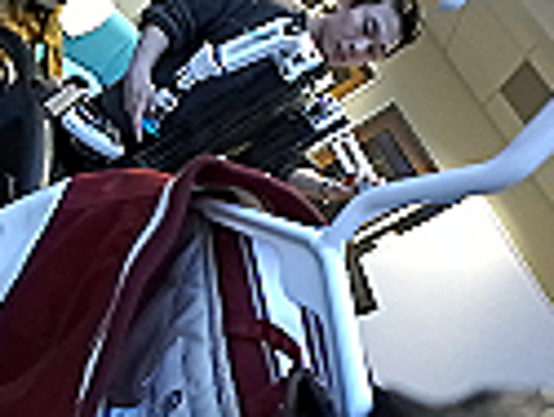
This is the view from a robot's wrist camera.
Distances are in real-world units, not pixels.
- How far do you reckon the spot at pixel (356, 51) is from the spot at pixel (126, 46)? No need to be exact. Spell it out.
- fifty-two inches
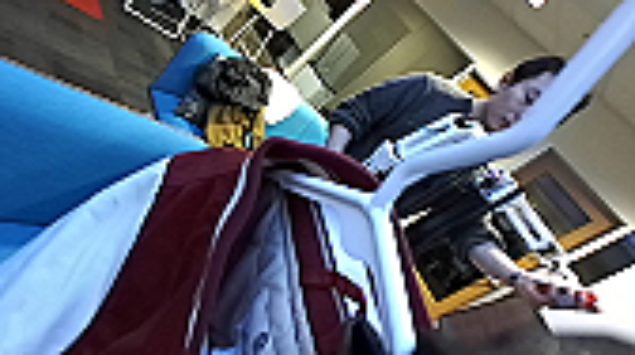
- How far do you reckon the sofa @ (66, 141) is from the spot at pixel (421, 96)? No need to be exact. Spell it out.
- thirty-six inches
